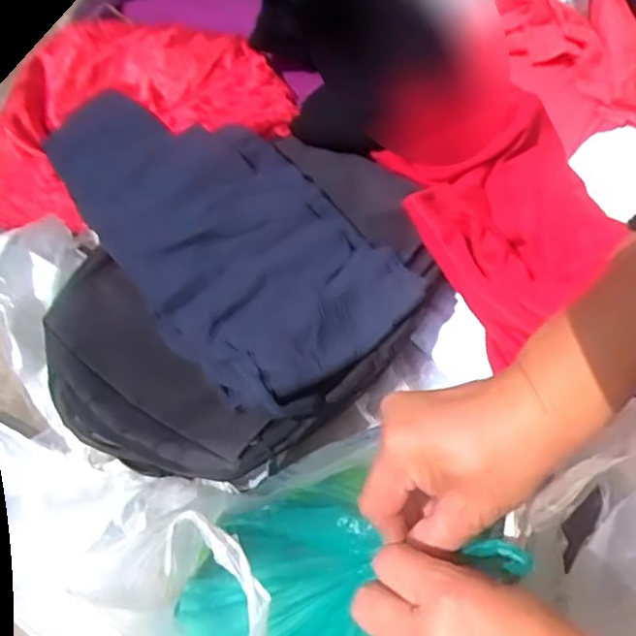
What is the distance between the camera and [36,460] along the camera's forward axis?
60.0 cm

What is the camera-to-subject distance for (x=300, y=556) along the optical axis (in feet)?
1.363

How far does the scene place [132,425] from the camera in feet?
1.881

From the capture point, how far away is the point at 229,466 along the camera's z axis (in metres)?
0.543

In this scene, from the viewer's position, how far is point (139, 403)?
23.11 inches

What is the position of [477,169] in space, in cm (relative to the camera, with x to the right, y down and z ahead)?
(17.9, -16.7, 74.2)

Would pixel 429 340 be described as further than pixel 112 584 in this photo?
Yes

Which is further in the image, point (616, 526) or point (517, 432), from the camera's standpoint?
point (616, 526)

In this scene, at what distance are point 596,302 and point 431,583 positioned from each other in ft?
0.479

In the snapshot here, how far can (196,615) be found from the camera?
0.461 meters

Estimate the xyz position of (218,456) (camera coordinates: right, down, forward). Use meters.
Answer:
(-0.082, 0.114, 0.547)

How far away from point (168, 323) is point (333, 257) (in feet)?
0.578

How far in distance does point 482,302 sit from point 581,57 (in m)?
0.368

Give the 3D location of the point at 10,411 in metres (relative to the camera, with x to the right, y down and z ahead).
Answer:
(-0.304, 0.092, 0.654)

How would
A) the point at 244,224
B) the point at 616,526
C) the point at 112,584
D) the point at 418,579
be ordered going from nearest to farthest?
the point at 418,579 → the point at 112,584 → the point at 616,526 → the point at 244,224

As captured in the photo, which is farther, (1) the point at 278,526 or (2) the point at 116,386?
(2) the point at 116,386

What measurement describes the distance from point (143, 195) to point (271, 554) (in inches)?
14.88

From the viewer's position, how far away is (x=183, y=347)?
1.967 ft

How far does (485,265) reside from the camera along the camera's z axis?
2.169 feet

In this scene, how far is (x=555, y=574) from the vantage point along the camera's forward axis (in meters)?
0.416

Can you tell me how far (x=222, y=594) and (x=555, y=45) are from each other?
725 mm

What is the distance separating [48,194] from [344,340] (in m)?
0.410

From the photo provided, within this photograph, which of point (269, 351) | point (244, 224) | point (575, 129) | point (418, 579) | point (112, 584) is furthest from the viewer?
point (575, 129)
